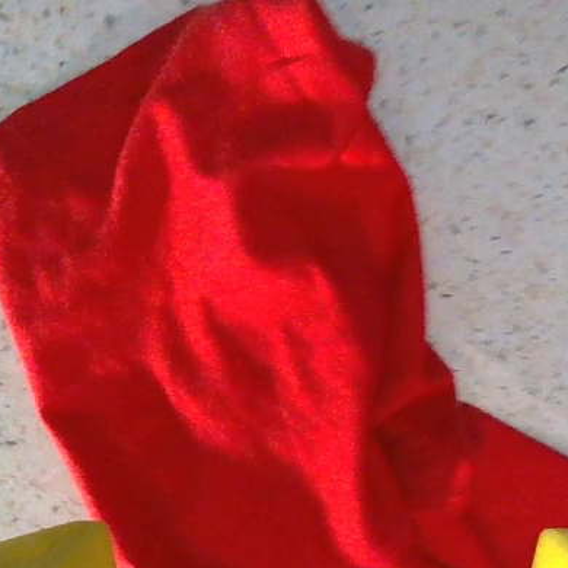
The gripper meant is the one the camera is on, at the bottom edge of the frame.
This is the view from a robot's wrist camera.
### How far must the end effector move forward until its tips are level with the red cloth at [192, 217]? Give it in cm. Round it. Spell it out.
Eleven centimetres

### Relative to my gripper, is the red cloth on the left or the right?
Left

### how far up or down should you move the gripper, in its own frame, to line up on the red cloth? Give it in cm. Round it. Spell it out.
Up by three centimetres

